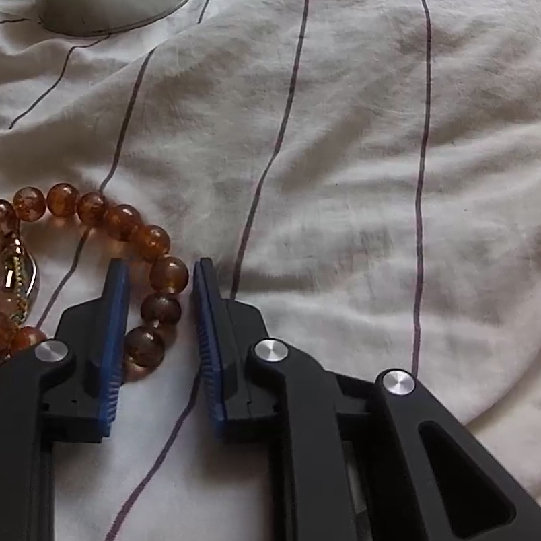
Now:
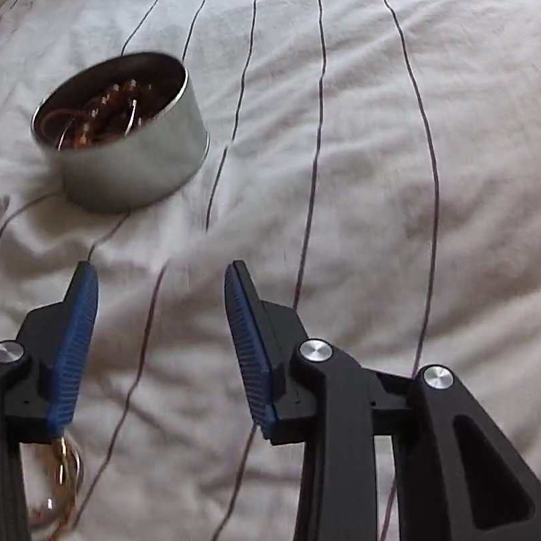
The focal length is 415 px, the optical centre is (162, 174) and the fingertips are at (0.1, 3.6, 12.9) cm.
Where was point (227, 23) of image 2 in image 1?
out of view
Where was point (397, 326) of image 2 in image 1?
[399, 125]
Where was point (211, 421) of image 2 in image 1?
[199, 216]
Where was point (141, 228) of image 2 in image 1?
[123, 42]
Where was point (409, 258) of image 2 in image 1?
[405, 68]
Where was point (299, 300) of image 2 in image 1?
[294, 91]
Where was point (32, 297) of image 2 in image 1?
out of view
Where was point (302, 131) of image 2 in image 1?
out of view
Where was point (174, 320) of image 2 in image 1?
[159, 105]
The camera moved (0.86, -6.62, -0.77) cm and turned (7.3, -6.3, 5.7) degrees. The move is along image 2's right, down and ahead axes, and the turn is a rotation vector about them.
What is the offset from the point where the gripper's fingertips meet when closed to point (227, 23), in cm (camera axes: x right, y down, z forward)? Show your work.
Same point in image 1: out of view, so can't triangulate
Estimated depth ≈ 32.2 cm
Right of the camera ≈ 5.3 cm
Down from the camera ≈ -12.3 cm
Offset = (right, down, depth) − fingertips = (5.3, -12.3, 32.2) − (0.1, 3.6, 12.9) = (5.2, -15.9, 19.3) cm
Between the fingers? no
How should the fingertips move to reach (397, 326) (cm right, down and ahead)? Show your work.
Same point in image 1: (399, 125)
Lens distortion: too large to triangulate
Estimated depth ≈ 12.7 cm
Right of the camera ≈ 8.6 cm
Down from the camera ≈ 5.6 cm
Offset = (right, down, depth) − fingertips = (8.6, 5.6, 12.7) − (0.1, 3.6, 12.9) = (8.5, 2.0, -0.2) cm
Between the fingers? no
